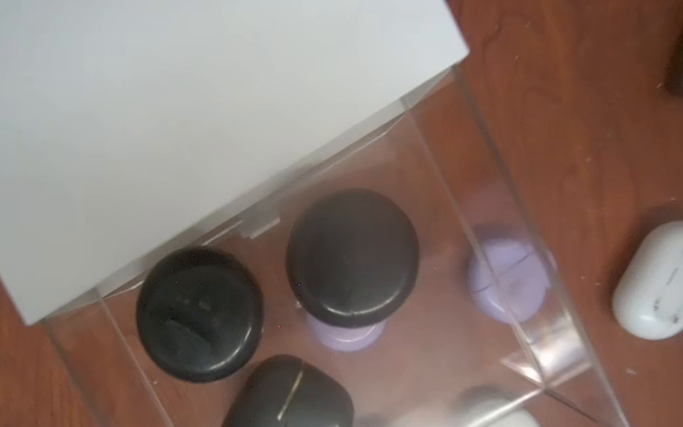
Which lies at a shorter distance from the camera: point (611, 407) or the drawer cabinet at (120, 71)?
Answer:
The drawer cabinet at (120, 71).
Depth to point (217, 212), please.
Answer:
13.2 centimetres.
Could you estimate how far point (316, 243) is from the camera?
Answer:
15.8 centimetres.
